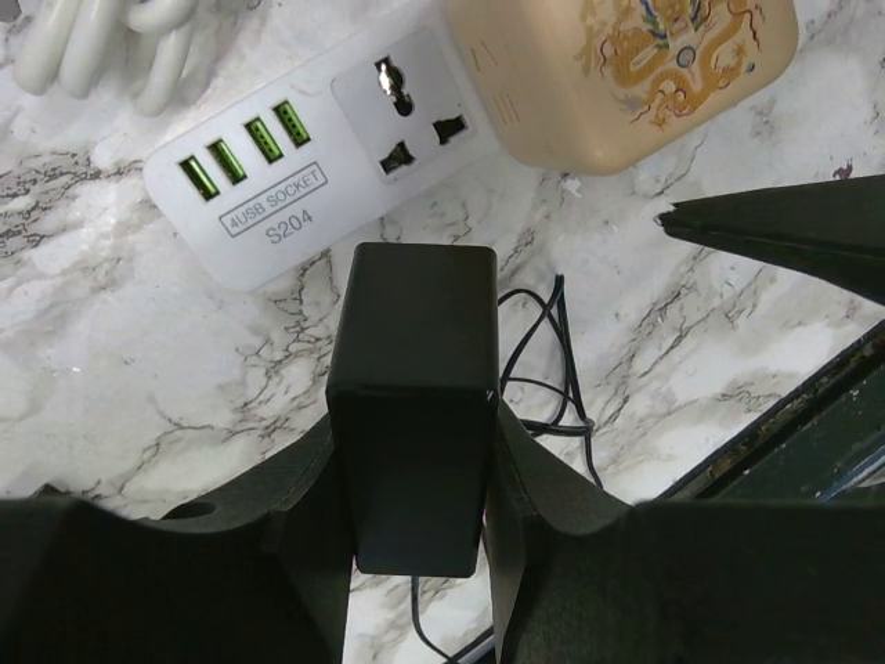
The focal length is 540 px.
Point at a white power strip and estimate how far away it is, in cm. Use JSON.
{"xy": [309, 159], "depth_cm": 16.2}
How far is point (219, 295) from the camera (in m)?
0.202
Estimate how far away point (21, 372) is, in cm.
19.6
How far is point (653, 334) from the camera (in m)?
0.255
